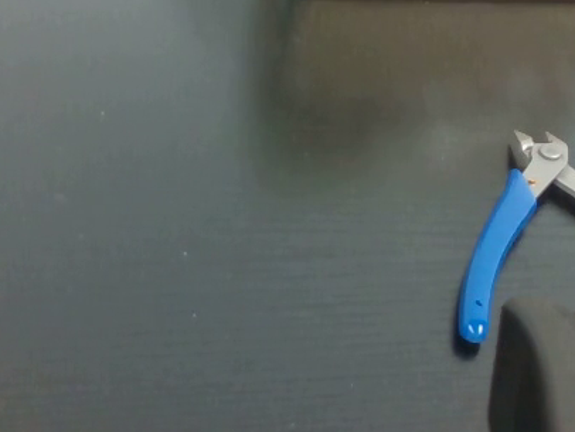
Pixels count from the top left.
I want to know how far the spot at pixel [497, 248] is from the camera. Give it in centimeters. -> 31.7 cm.
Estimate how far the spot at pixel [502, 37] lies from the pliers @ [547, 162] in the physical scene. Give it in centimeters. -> 11.4 cm.
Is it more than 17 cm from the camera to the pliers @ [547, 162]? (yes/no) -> Yes.
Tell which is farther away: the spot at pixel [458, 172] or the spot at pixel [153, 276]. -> The spot at pixel [458, 172].
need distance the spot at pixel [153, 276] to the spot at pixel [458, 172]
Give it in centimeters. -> 13.8 cm.
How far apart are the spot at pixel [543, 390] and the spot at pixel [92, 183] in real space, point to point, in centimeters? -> 26.7 cm.
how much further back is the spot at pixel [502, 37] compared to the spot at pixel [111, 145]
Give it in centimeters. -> 9.5 cm.
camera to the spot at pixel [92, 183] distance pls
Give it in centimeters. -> 33.5 cm.
